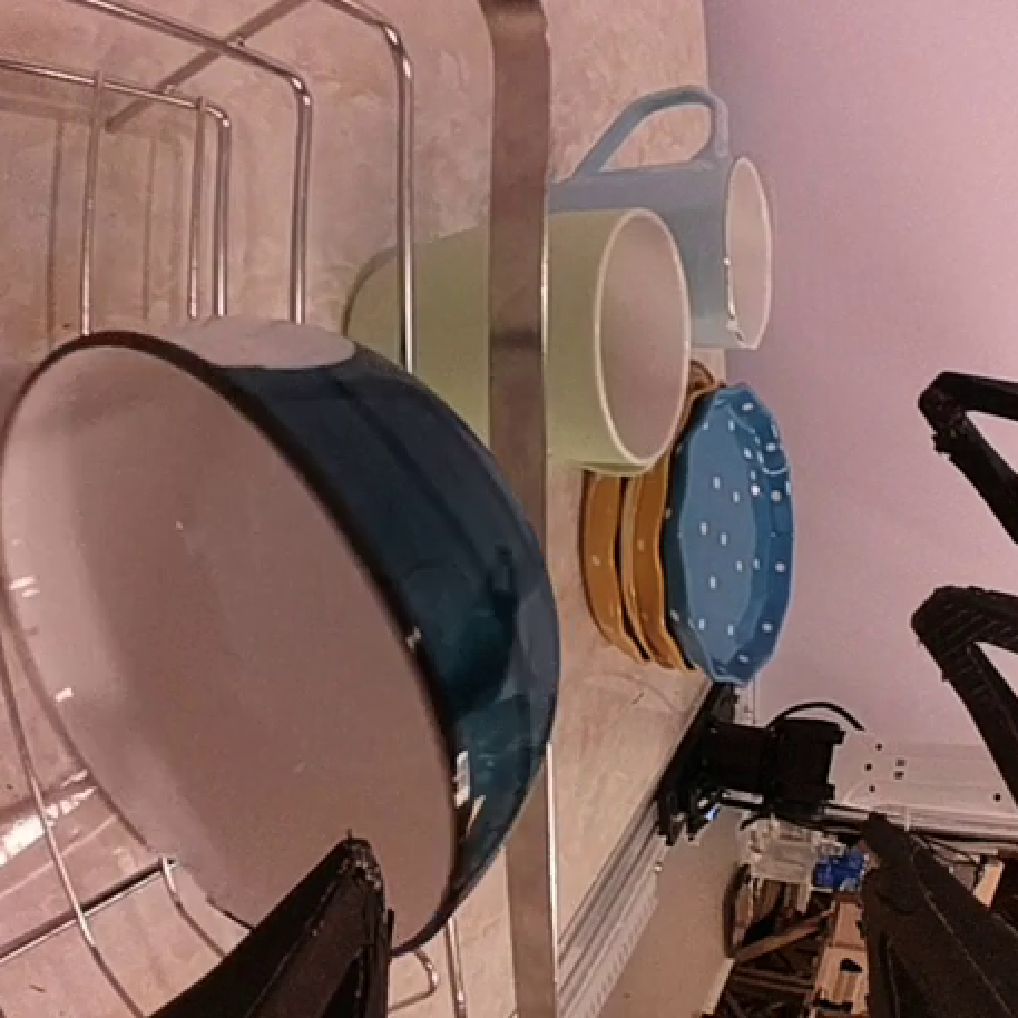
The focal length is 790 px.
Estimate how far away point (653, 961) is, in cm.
64.6
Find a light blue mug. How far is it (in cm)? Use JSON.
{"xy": [711, 199], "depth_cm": 28.4}
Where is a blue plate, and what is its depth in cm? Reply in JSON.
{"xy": [727, 540], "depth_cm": 51.9}
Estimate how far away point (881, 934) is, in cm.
8.6
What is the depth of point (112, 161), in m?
0.17
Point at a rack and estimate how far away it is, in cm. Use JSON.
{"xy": [513, 284], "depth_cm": 15.9}
